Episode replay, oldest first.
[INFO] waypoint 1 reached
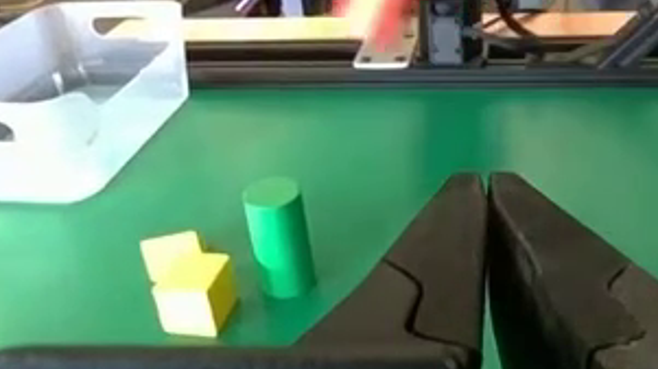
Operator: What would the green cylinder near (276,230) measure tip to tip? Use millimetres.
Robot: ~67 mm
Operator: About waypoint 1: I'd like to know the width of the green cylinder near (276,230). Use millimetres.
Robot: ~30 mm
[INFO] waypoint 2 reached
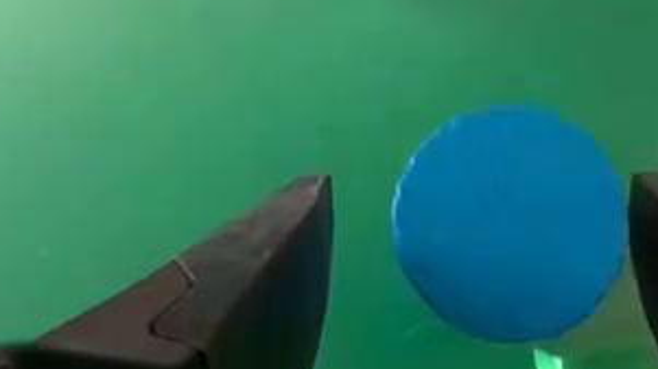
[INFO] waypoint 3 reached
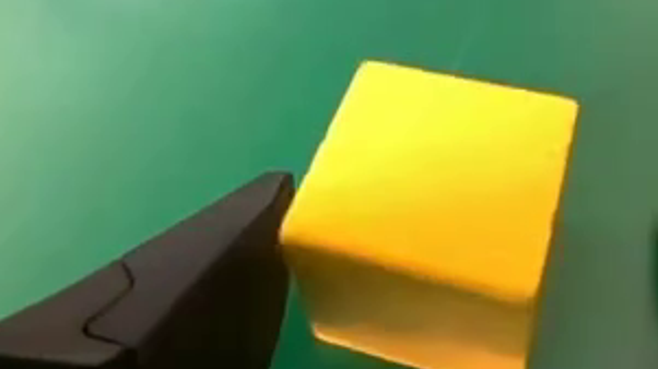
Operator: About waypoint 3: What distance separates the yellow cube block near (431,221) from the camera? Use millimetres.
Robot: ~77 mm
